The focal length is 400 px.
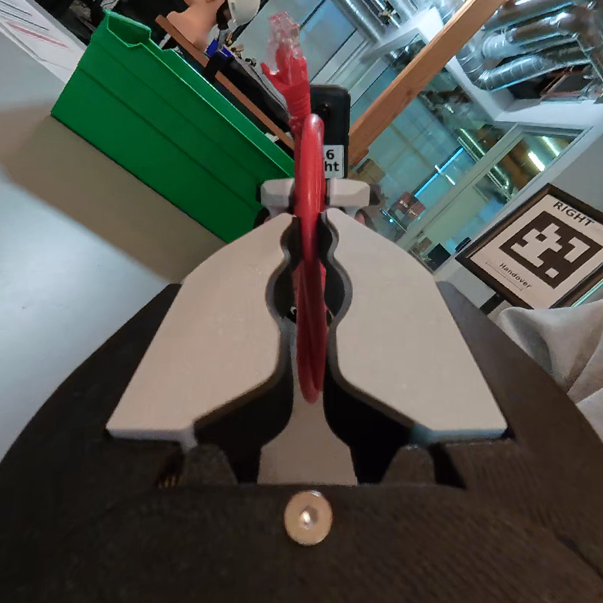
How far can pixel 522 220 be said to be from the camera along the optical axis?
3.108 feet

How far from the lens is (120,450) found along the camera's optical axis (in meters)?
0.067

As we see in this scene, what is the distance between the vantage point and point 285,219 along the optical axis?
0.117m

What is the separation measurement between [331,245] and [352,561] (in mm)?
79

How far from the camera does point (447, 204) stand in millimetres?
4009

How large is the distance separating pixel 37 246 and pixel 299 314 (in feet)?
0.550

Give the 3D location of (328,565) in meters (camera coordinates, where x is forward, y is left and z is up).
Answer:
(0.051, -0.003, -0.029)

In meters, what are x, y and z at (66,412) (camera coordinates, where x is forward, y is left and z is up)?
(0.071, 0.039, -0.017)

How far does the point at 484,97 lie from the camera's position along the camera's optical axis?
399.1cm

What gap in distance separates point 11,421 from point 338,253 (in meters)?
0.133

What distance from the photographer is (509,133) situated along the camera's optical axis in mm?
3730

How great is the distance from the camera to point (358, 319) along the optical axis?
85 millimetres

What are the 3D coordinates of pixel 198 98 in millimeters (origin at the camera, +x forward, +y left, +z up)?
(341, 91, 184)

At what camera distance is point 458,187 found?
3.952 meters

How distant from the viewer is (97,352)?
0.081m

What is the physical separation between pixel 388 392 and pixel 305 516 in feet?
0.080
